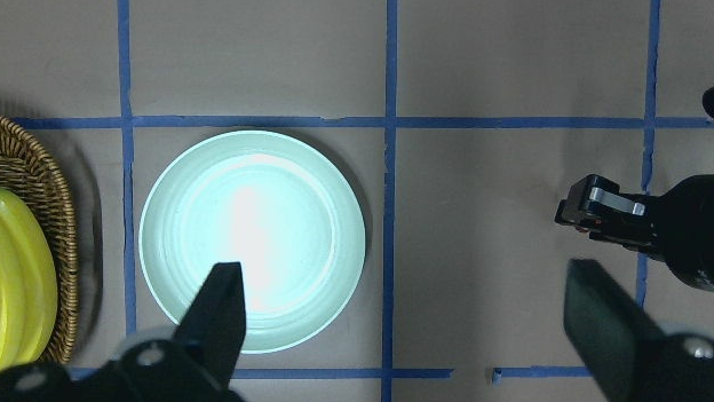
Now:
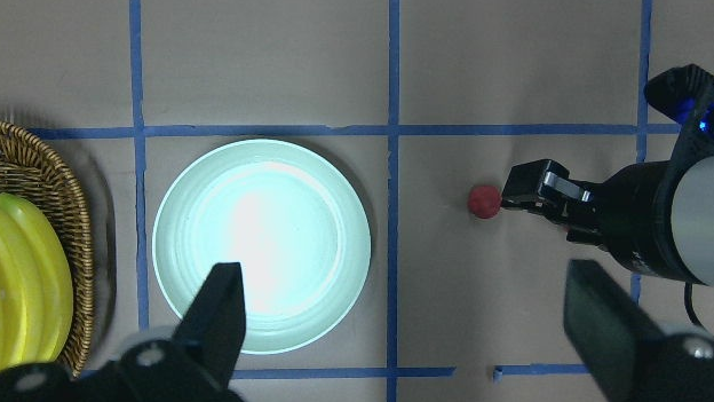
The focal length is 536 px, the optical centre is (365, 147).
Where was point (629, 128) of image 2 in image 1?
[636, 122]
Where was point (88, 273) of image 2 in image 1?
[73, 267]
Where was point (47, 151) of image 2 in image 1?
[30, 141]
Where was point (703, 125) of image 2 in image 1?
moved
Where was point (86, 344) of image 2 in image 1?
[70, 341]
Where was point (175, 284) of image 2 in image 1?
[163, 280]
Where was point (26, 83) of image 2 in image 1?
[11, 70]
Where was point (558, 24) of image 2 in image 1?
[563, 13]
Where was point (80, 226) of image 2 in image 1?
[65, 219]
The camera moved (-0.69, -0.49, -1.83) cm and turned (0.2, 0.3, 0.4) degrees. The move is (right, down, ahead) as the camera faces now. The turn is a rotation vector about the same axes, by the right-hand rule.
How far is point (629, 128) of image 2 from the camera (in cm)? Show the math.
In image 1: (636, 122)
Lens distortion: small
Without the rotation = (636, 122) rotated by (-0.2, -0.3, -0.4) degrees = (632, 122)
Shift in y = 122 − 128 = -6 px, too small to triangulate
Depth ≈ 51.4 cm
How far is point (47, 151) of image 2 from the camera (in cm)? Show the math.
In image 1: (30, 141)
Lens distortion: small
Without the rotation = (30, 141) rotated by (-0.2, -0.3, -0.4) degrees = (26, 145)
Shift in x = 26 − 47 = -21 px
Pixels from centre = 26 − 365 = -339 px
Depth = (focal length × move right − pixels from centre × move ahead) ÷ shift = (536 × (-0.69) − (-339) × (-1.83)) ÷ (-21) = (-369.84 − 620.37) ÷ (-21) = -990.21 ÷ (-21) = 47.2 cm
